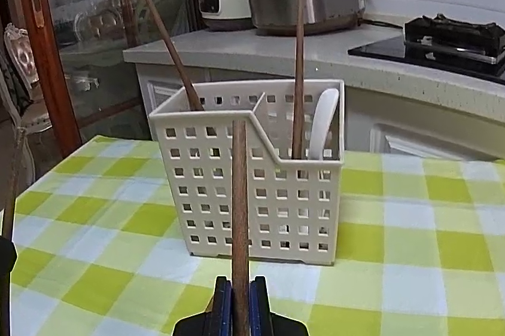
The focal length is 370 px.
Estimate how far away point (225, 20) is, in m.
1.079
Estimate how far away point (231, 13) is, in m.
1.054
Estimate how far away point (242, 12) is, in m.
1.047
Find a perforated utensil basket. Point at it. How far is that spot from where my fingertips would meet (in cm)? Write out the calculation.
Where the fingertips would meet: pixel (242, 301), depth: about 12.9 cm
Perforated utensil basket: pixel (291, 196), depth: about 28.8 cm
Forward = object depth - fingertip depth = 28.8 - 12.9 = 15.9 cm
Right of the fingertips: about 3.9 cm
Down from the fingertips: about -3.9 cm
Straight-line distance = sqrt(forward^2 + right^2 + down^2) = sqrt(15.9^2 + 3.9^2 + (-3.9)^2) = 16.8 cm
